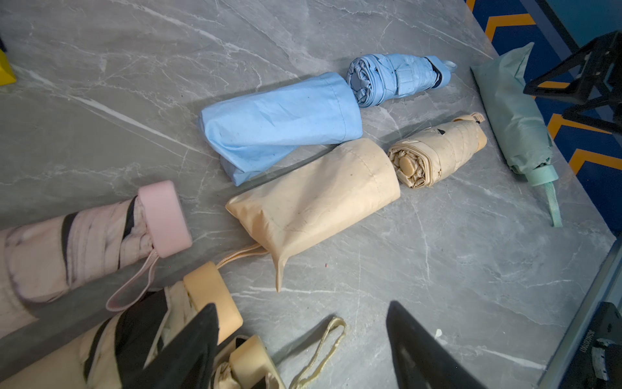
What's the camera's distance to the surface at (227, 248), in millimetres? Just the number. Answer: 197
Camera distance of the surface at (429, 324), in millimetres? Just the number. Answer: 240
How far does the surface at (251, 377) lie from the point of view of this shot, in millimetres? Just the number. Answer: 146
